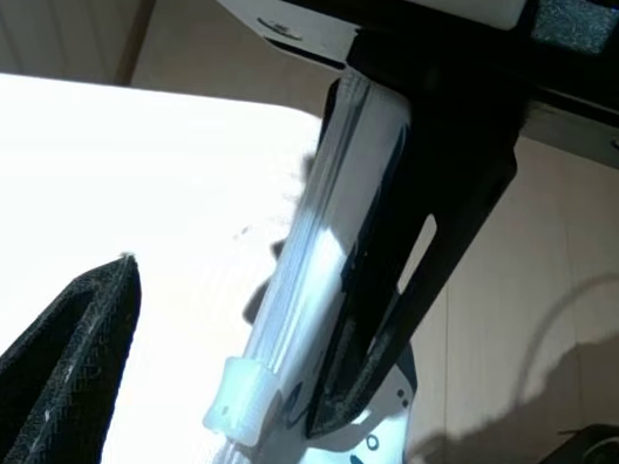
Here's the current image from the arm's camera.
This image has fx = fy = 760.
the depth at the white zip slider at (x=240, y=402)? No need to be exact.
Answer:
11 centimetres
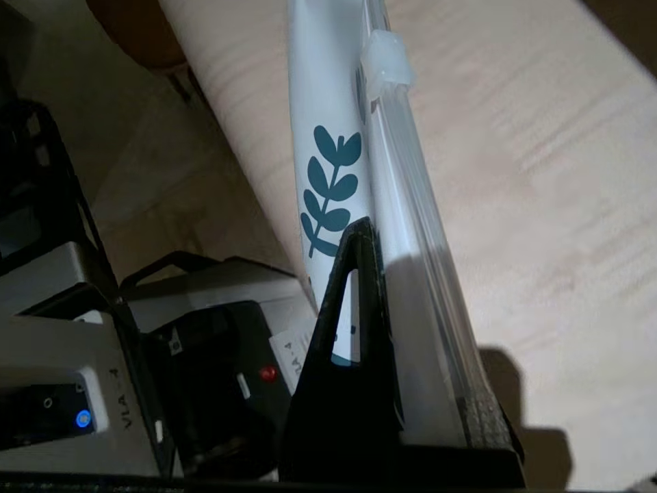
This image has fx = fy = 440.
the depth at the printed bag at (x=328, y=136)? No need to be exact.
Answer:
13 centimetres
